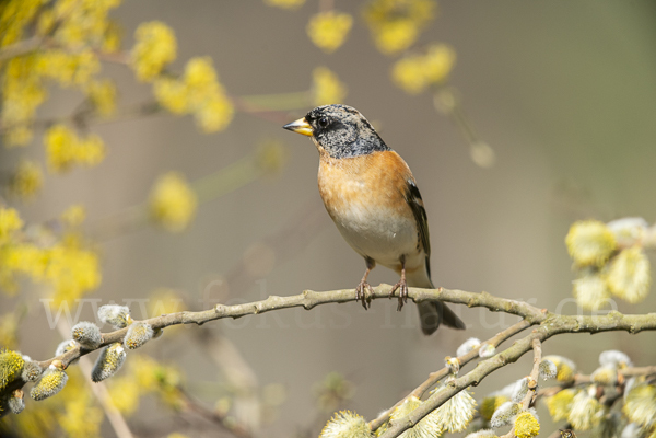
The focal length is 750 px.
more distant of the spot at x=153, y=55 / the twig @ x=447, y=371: The spot at x=153, y=55
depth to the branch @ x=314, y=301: 0.44 m
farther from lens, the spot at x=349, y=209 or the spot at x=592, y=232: The spot at x=349, y=209
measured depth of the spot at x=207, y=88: 0.60 m
